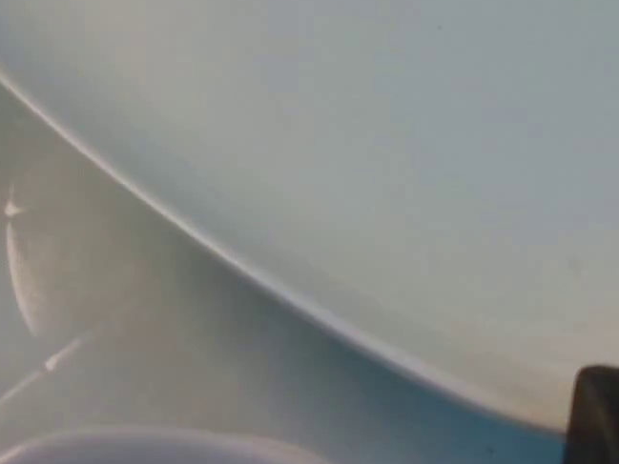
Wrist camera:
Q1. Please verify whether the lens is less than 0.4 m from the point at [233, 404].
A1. Yes

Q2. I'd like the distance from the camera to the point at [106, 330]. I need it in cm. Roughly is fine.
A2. 25 cm

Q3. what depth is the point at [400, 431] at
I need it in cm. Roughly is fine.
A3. 24 cm

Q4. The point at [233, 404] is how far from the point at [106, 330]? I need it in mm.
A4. 43 mm

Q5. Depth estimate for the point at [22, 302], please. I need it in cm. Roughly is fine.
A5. 26 cm

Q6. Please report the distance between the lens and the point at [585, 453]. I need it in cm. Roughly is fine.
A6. 10 cm

